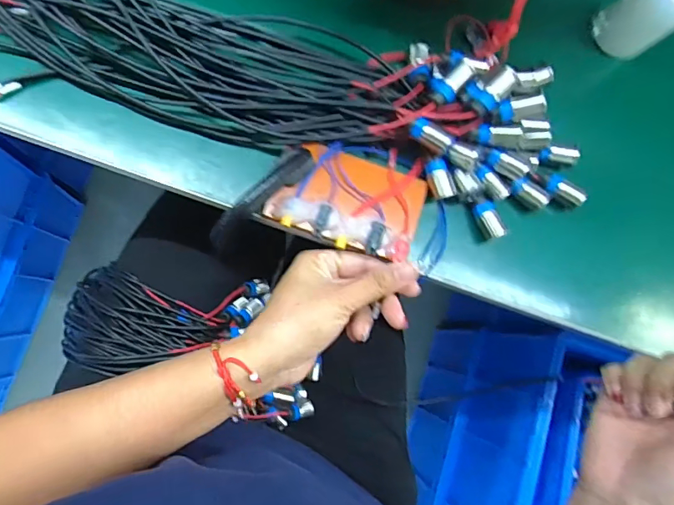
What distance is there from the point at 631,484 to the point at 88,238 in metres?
1.051

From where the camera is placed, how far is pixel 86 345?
1.478 feet

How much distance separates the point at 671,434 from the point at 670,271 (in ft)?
1.267

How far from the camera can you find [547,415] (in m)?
0.693

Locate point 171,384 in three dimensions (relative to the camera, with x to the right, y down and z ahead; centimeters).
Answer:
(-11.3, 8.9, 30.6)

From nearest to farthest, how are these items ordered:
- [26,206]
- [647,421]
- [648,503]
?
1. [648,503]
2. [647,421]
3. [26,206]

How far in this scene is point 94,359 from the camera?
1.447ft

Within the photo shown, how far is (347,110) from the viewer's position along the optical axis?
0.368 metres

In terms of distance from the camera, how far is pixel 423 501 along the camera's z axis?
2.959ft

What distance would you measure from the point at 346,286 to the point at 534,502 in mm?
513

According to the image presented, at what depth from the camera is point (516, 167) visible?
0.376m

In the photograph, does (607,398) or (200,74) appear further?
(607,398)

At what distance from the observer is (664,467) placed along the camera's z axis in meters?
0.345

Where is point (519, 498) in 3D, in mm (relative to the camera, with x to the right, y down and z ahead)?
(247, 341, 691)

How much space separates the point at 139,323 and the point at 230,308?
9.3 centimetres

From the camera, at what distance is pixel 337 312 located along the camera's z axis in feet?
1.093

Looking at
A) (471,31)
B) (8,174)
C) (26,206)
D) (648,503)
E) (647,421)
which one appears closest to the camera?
(648,503)

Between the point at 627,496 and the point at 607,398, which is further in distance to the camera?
the point at 607,398

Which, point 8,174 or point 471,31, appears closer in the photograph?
point 471,31

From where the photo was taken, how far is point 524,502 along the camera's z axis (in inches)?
26.74

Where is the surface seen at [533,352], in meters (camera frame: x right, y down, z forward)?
(0.293, 0.153, 0.763)

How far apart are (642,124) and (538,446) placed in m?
0.493

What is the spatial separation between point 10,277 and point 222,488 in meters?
0.768
